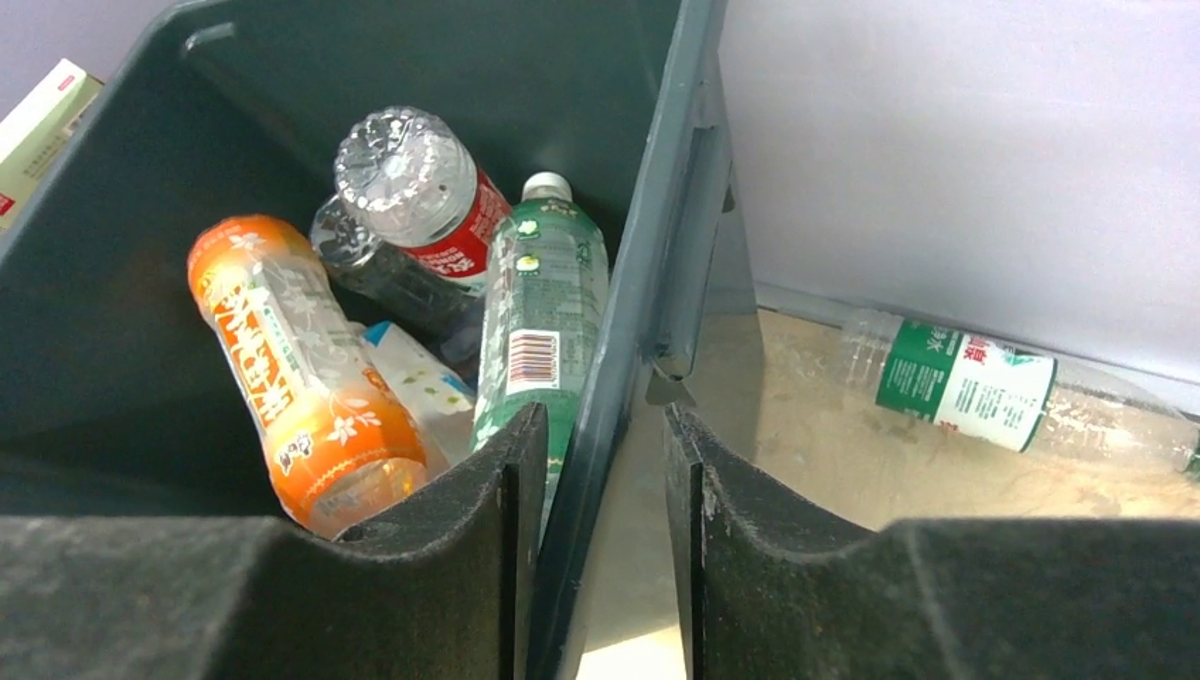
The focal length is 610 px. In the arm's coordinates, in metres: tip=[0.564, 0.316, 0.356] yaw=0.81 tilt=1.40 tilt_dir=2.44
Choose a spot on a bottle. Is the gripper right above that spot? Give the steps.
Bottle: at (1047, 407)
Going straight down, the gripper lands at: (605, 413)
Error right in the picture ≈ 0.182 m
Error up in the picture ≈ 0.083 m
Picture right, in the arm's axes = (cos(yaw), sin(yaw)) = (cos(0.81), sin(0.81)) = (0.689, 0.724)
Picture up, in the arm's axes = (-sin(yaw), cos(yaw)) = (-0.724, 0.689)
Move = error right · picture right + error up · picture up = 0.182 · (0.689, 0.724) + 0.083 · (-0.724, 0.689) = (0.065, 0.189) m
Target = tip + move = (0.564, 0.316) + (0.065, 0.189) = (0.629, 0.505) m
Distance to move = √(0.065² + 0.189²) = 0.200 m
Lined up (within 0.02 m)? 0.200 ≥ 0.02, so no
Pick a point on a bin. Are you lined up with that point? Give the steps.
Bin: at (572, 85)
Going straight down, the gripper lands at: (605, 413)
Error right in the picture ≈ -0.035 m
Error up in the picture ≈ 0.193 m
Picture right, in the arm's axes = (cos(yaw), sin(yaw)) = (cos(0.81), sin(0.81)) = (0.689, 0.724)
Picture up, in the arm's axes = (-sin(yaw), cos(yaw)) = (-0.724, 0.689)
Move = error right · picture right + error up · picture up = -0.035 · (0.689, 0.724) + 0.193 · (-0.724, 0.689) = (-0.164, 0.108) m
Target = tip + move = (0.564, 0.316) + (-0.164, 0.108) = (0.400, 0.424) m
Distance to move = √((-0.164)² + 0.108²) = 0.196 m
Lined up (within 0.02 m)? 0.196 ≥ 0.02, so no
